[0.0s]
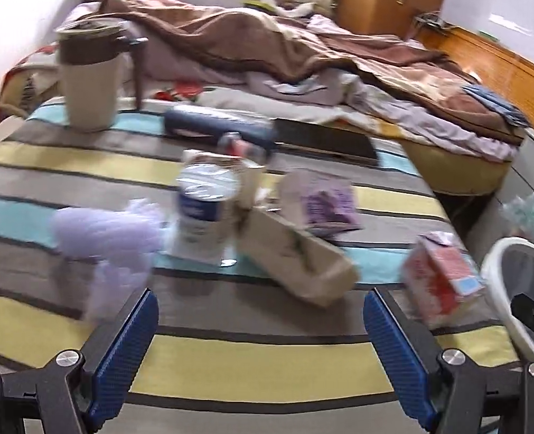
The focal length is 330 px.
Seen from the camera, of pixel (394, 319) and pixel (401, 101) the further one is pixel (401, 101).
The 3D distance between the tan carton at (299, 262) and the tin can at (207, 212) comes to 8 centimetres.
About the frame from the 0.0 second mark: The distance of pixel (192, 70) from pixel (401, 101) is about 67 centimetres.
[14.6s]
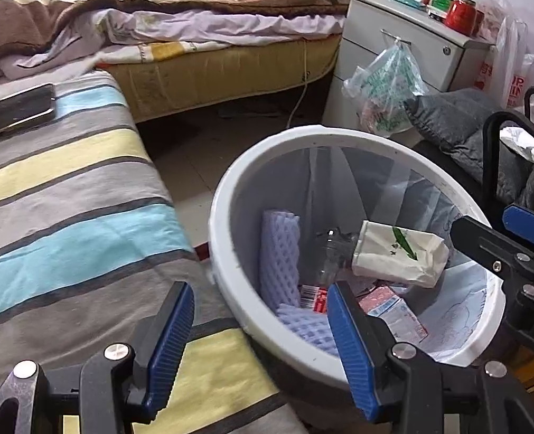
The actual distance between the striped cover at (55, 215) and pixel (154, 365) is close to 17 centimetres.
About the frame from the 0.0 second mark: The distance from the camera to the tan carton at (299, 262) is 23 centimetres.
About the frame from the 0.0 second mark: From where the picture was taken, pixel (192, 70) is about 78 centimetres away.
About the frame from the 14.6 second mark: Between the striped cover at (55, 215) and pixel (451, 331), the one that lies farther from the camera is pixel (451, 331).
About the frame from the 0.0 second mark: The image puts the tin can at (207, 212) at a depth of 23 centimetres.
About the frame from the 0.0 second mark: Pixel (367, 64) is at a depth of 136 centimetres.
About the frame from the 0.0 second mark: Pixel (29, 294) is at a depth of 19 centimetres.
